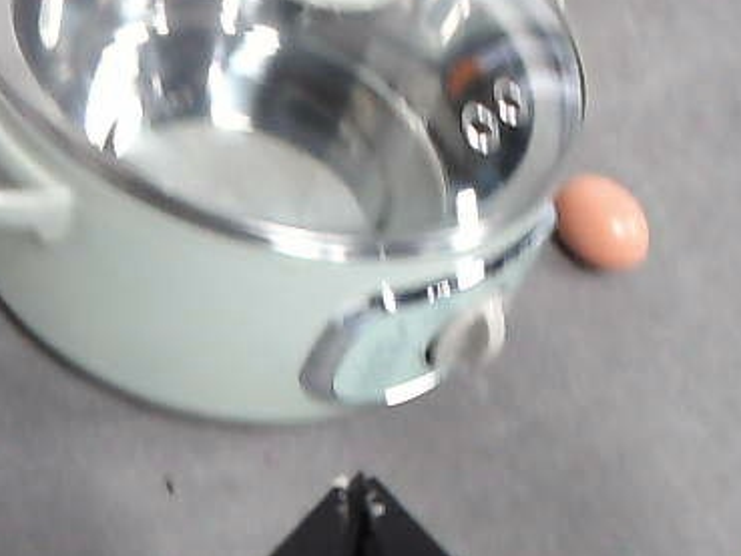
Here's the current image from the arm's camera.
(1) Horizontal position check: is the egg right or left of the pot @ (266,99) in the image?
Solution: Right
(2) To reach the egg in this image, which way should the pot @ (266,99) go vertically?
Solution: Down
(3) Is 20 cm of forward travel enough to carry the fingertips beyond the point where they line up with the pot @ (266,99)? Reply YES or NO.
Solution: NO
